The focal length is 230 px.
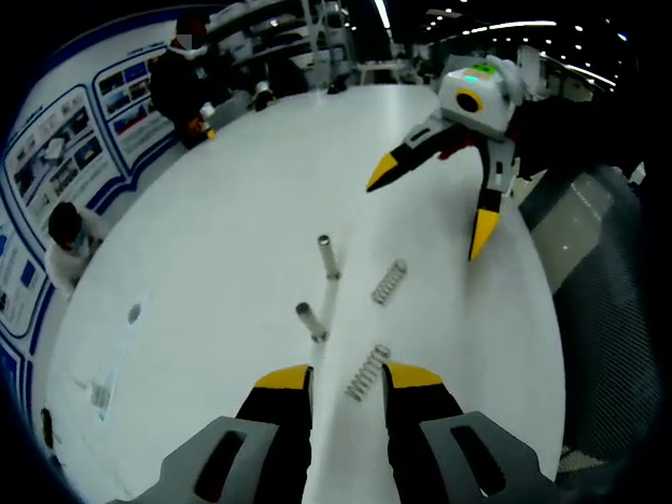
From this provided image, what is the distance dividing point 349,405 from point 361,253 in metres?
0.170

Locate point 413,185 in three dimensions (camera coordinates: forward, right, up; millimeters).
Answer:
(349, 126, 110)

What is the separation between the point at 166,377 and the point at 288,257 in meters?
0.230

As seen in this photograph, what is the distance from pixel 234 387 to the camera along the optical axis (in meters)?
0.183

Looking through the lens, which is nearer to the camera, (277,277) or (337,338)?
(337,338)

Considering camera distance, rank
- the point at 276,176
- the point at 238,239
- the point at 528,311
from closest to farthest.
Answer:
the point at 528,311, the point at 238,239, the point at 276,176

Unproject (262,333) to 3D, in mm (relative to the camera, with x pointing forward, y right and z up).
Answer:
(221, -78, -85)

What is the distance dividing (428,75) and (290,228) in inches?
198.33

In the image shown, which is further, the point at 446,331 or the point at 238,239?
the point at 238,239

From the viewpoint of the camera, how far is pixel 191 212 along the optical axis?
43.2 centimetres

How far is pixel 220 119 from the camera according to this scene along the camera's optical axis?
3.639 ft

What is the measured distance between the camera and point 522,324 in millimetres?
169

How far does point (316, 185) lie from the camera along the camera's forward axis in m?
0.393

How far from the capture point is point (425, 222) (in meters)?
0.289

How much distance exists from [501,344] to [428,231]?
167 mm

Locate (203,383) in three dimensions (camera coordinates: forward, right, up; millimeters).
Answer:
(186, -146, -142)

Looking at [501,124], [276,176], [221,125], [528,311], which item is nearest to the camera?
[501,124]

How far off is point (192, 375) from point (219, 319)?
79 mm

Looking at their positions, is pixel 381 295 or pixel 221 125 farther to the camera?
pixel 221 125

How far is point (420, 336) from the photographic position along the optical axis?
19.2cm

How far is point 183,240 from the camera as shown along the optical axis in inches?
14.37

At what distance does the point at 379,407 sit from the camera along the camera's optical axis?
0.156 meters

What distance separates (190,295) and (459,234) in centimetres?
37.7
